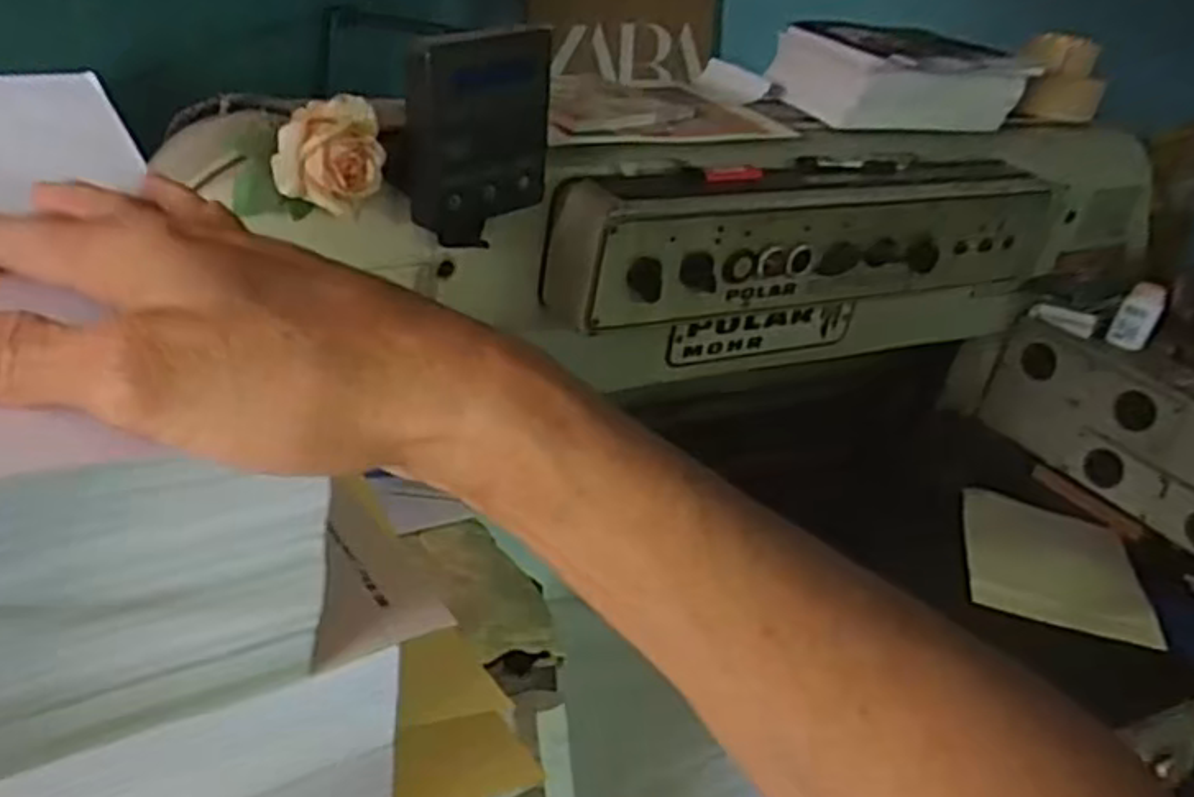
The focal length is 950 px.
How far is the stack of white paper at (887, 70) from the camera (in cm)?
107.4
